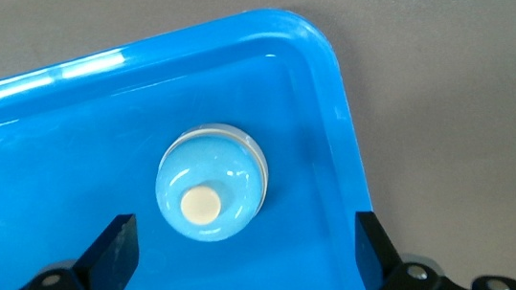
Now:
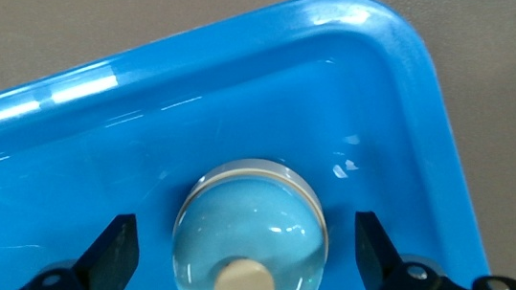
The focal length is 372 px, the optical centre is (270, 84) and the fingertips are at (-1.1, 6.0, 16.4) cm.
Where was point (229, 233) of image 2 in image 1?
[195, 171]
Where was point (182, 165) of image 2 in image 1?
[168, 124]
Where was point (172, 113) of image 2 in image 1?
[162, 87]
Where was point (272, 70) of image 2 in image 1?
[237, 60]
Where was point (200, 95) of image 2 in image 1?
[183, 75]
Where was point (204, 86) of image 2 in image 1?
[186, 69]
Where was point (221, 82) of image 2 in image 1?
[199, 67]
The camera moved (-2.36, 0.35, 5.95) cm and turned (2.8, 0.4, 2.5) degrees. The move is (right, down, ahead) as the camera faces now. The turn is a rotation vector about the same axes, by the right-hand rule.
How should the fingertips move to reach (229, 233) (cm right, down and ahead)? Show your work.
Match in image 1: (195, 171)
Lens distortion: small
Corrected for the turn = (195, 171) rotated by (-2.8, -0.4, -2.5) degrees = (196, 194)
Disparity in y = 194 - 233 = -39 px
Pixels from centre = 194 - 84 = 110 px
Depth = (focal length * move down - pixels from centre * move ahead) / disparity = (372 * 0.35 - 110 * 5.95) / (-39) = (130.2 - 654.5) / (-39) = -524.3 / (-39) = 13.4 cm
Right of the camera = (x - centre x) * depth / focal length = (229 - 270) * 13.4 / 372 = -1.5 cm
Down from the camera = (y - centre y) * depth / focal length = (233 - 84) * 13.4 / 372 = 5.4 cm
Offset = (right, down, depth) - fingertips = (-1.5, 5.4, 13.4) - (-1.1, 6.0, 16.4) = (-0.4, -0.6, -3.0) cm
Would the fingertips close on that exact spot? maybe
